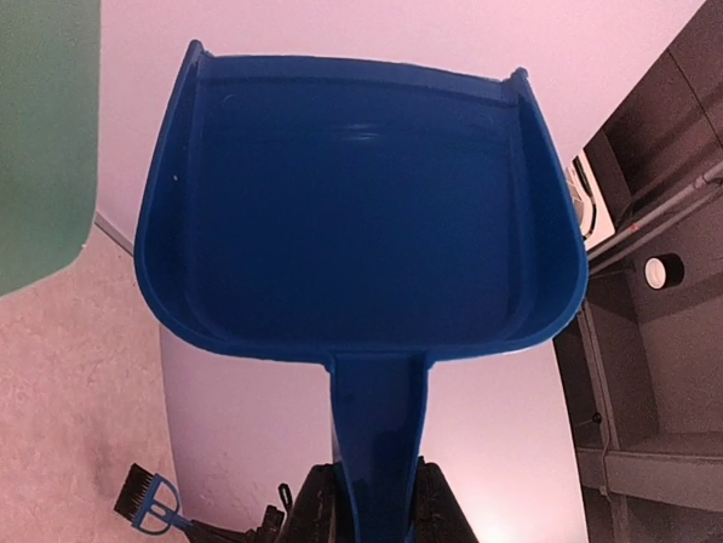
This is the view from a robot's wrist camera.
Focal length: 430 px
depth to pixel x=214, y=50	405 millimetres
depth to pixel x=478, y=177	131 millimetres
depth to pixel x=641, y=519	2517 millimetres
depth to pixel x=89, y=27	166 millimetres
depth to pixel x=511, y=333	112 millimetres
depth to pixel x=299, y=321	111 millimetres
